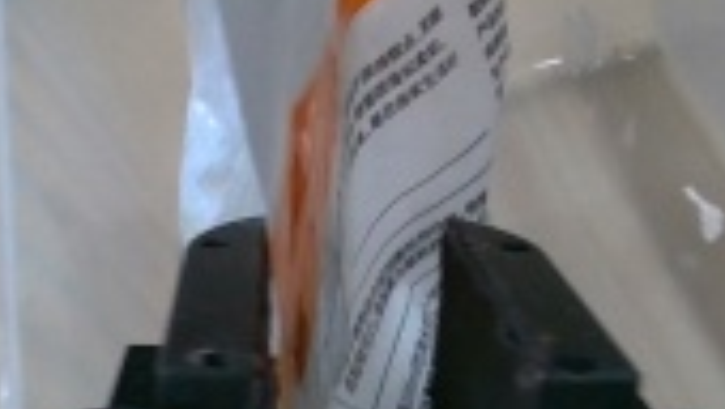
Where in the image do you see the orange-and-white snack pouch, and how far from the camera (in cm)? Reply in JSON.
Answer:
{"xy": [364, 117], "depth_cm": 11.5}

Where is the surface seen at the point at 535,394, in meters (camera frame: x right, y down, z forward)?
(0.013, 0.015, 0.075)

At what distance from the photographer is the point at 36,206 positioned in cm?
14.0

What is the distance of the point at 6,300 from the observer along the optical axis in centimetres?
12.3

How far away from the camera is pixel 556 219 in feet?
0.740

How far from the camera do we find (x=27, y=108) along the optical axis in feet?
0.492

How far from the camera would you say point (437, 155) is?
0.137 metres

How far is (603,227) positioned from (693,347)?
34 millimetres

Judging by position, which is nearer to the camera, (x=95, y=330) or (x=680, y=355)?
(x=95, y=330)

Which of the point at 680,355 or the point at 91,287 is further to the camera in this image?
the point at 680,355

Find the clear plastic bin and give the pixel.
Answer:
[87, 36]

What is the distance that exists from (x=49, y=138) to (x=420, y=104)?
0.065 metres

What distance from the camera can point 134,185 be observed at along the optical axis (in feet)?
0.632

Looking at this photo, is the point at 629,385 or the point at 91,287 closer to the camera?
the point at 629,385

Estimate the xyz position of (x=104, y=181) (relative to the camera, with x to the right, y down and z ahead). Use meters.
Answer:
(-0.050, -0.005, 0.174)

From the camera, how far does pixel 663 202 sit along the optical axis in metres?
0.224

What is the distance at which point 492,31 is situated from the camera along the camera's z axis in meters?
0.138

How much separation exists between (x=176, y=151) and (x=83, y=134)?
0.051 metres
